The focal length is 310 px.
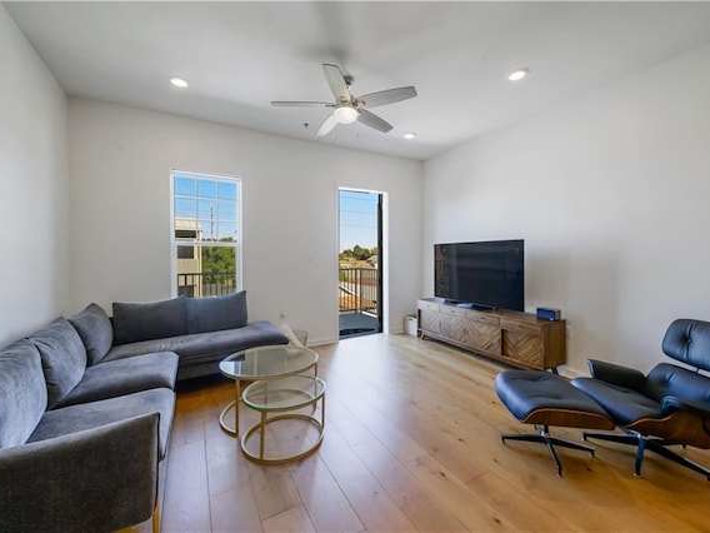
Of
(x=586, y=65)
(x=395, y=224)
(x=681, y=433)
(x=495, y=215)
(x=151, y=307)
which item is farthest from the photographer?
(x=395, y=224)

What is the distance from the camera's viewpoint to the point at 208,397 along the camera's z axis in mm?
2911

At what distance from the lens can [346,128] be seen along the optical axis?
3.91m

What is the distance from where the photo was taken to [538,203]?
138 inches

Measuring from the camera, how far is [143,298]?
3.61 meters

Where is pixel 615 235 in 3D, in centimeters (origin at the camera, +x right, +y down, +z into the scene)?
(246, -29, 284)

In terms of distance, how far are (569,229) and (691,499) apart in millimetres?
2376

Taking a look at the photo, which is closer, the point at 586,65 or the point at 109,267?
the point at 586,65

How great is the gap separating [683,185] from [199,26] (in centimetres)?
388

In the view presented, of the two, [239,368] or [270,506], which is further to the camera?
[239,368]

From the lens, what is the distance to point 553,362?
10.3 feet

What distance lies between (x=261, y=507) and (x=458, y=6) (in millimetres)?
3133

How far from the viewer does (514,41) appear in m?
2.29

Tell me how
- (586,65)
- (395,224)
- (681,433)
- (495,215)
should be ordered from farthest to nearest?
(395,224) > (495,215) > (586,65) > (681,433)

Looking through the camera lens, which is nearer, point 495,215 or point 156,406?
point 156,406

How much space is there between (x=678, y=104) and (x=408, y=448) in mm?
3413

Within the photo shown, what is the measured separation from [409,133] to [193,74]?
8.14ft

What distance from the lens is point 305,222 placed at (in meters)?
4.43

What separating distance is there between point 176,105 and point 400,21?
8.45ft

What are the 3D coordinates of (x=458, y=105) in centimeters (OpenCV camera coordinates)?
(111, -172, 331)

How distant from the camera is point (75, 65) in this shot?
275 centimetres

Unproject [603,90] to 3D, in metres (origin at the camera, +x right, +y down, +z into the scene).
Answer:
(2.38, -1.68, 2.89)

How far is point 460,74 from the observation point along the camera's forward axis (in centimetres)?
273
